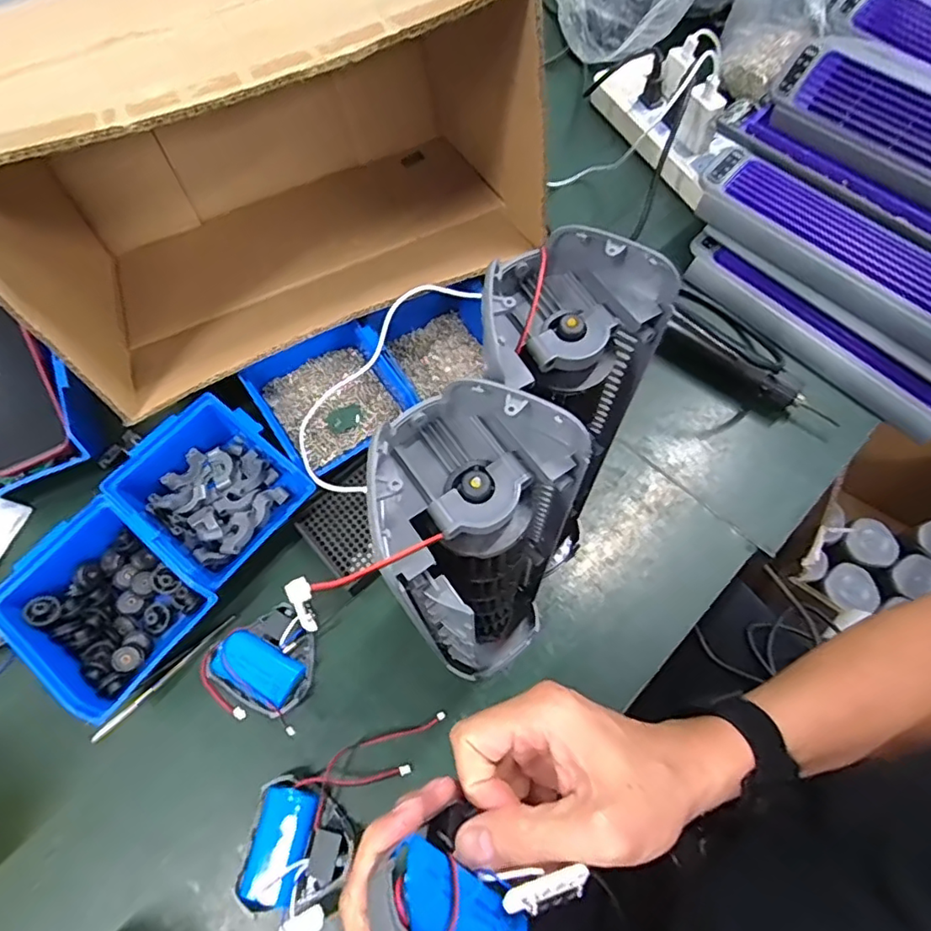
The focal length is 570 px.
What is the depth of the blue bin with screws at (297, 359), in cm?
51.6
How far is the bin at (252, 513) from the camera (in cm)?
48.5
